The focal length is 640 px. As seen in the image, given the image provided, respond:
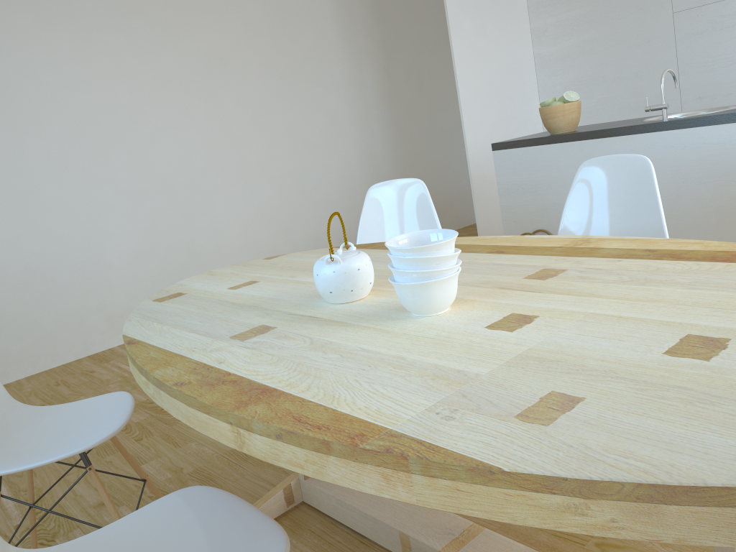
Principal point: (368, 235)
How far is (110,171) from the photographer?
426cm

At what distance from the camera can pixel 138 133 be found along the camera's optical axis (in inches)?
173

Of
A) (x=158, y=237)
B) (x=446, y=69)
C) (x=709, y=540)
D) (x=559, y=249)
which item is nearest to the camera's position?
(x=709, y=540)

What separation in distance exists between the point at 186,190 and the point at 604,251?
3604 millimetres

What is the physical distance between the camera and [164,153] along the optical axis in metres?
4.51

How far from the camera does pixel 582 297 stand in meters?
1.24

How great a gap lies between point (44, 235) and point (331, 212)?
89.5 inches

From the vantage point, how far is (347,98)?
5.58 meters

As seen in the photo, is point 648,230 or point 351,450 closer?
point 351,450

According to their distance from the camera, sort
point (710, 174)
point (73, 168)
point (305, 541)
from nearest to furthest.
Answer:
point (305, 541) → point (710, 174) → point (73, 168)

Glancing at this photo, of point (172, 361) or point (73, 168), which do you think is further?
point (73, 168)

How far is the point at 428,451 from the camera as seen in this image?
2.50 ft

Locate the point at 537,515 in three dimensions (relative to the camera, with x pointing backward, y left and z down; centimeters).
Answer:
(-69, -18, 30)

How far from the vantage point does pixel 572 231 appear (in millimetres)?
2242

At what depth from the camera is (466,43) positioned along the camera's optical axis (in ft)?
14.9

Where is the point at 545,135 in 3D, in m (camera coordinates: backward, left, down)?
(-3.22, -0.90, -0.51)

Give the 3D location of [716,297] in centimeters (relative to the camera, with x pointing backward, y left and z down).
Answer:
(-111, -61, 11)

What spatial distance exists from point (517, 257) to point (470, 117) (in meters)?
3.07

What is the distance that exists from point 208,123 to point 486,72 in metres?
2.10

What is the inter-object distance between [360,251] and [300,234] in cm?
377

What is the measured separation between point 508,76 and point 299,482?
372 cm

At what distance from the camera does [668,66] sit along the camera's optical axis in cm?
433

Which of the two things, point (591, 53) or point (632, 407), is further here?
point (591, 53)
